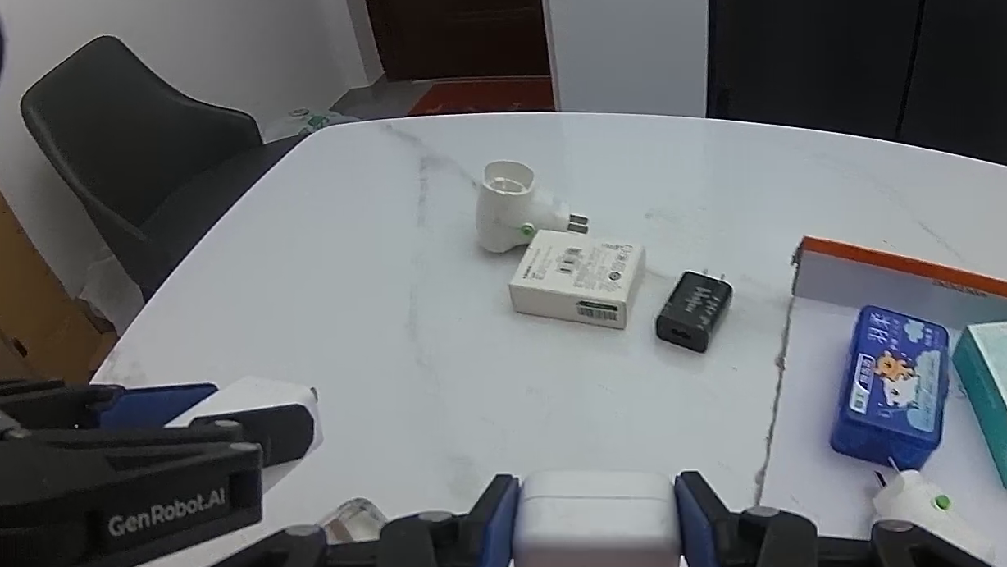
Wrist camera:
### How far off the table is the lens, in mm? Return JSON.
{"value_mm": 282}

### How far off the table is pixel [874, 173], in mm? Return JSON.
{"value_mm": 0}

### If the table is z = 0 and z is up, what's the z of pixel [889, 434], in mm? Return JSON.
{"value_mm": 30}

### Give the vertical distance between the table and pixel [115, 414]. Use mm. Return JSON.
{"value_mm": 165}

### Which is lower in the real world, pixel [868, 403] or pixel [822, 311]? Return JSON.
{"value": "pixel [822, 311]"}

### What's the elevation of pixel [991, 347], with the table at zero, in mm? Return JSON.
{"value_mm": 34}

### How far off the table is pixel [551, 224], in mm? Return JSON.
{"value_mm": 25}

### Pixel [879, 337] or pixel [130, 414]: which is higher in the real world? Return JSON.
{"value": "pixel [130, 414]"}

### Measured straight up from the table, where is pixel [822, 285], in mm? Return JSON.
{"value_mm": 17}

